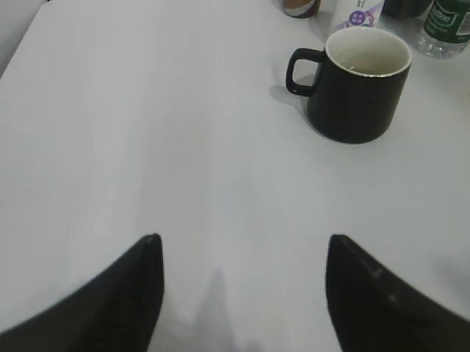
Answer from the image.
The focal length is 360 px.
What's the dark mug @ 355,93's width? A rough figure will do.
About 4 inches.
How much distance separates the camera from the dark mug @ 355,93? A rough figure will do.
About 13 inches.
